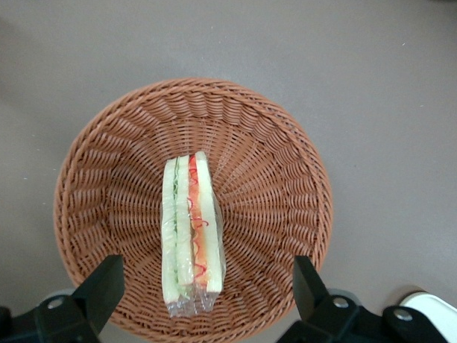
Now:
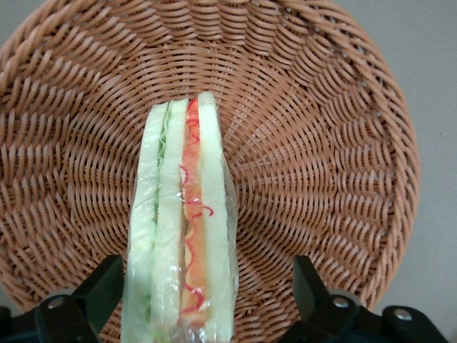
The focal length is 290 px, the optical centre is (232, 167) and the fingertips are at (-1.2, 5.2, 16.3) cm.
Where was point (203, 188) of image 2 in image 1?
[201, 210]
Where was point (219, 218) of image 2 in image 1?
[212, 226]
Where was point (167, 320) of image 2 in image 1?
[187, 281]
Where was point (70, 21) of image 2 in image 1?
[119, 116]
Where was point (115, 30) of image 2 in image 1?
[143, 117]
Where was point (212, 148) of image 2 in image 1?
[206, 187]
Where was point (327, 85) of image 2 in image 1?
[274, 142]
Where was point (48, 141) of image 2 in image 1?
[99, 185]
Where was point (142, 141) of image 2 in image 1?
[162, 183]
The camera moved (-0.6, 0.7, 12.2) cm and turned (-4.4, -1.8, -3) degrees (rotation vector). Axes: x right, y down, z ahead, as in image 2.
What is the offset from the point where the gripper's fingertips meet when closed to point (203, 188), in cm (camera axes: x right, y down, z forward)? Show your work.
Match in image 1: (201, 210)
Lens distortion: small
Without the rotation = (201, 210) rotated by (4.4, 1.8, 3) degrees = (209, 186)
Parallax in x = 209 - 203 = 6 px, too small to triangulate
Estimated depth ≈ 15.4 cm
Right of the camera = (x - centre x) · depth / focal length = (203 - 232) · 15.4 / 290 = -1.5 cm
Down from the camera = (y - centre y) · depth / focal length = (188 - 167) · 15.4 / 290 = 1.1 cm
From the fingertips = (right, down, depth) - fingertips = (-1.5, 1.1, 15.4) - (-1.2, 5.2, 16.3) = (-0.3, -4.1, -0.9) cm
Between the fingers? no
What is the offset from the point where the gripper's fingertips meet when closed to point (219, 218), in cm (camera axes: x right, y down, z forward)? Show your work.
Match in image 1: (212, 226)
Lens distortion: small
Without the rotation = (212, 226) rotated by (4.4, 1.8, 3) degrees = (219, 202)
Parallax in y = 202 - 218 = -16 px
Pixels from centre = 202 - 167 = 35 px
Depth = (focal length · move down - pixels from centre · move ahead) / parallax = (290 · 0.7 - 35 · 12.2) / (-16) = (203 - 427) / (-16) = -224 / (-16) = 14.0 cm
Right of the camera = (x - centre x) · depth / focal length = (219 - 232) · 14.0 / 290 = -0.6 cm
Down from the camera = (y - centre y) · depth / focal length = (218 - 167) · 14.0 / 290 = 2.5 cm
From the fingertips = (right, down, depth) - fingertips = (-0.6, 2.5, 14.0) - (-1.2, 5.2, 16.3) = (0.6, -2.7, -2.3) cm
Between the fingers? no
